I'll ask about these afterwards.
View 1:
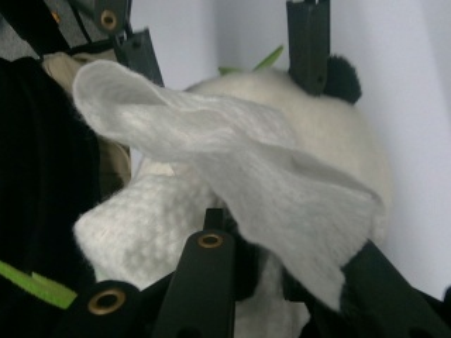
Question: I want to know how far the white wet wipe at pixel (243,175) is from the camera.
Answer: About 3.1 in.

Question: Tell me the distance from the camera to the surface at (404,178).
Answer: About 8.3 in.

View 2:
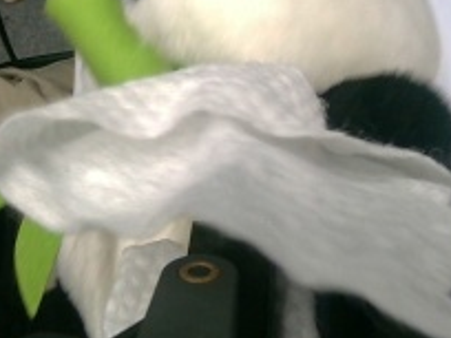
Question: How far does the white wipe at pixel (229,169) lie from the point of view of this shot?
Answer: About 3.2 in.

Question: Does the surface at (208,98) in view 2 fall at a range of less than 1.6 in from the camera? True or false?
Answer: False.

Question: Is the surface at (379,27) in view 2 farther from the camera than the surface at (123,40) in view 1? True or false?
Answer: True.

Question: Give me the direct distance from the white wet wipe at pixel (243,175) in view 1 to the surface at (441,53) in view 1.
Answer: About 9.1 in.

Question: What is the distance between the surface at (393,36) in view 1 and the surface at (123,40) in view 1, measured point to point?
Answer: About 8.4 in.

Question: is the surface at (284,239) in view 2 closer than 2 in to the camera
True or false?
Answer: False.

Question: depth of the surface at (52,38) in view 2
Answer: About 45.5 in.

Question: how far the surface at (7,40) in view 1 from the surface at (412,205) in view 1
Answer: About 53.9 in.

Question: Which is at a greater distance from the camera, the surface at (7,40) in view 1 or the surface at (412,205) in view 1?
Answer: The surface at (7,40) in view 1.

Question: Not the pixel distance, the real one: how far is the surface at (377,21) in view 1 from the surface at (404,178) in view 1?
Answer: About 4.9 in.

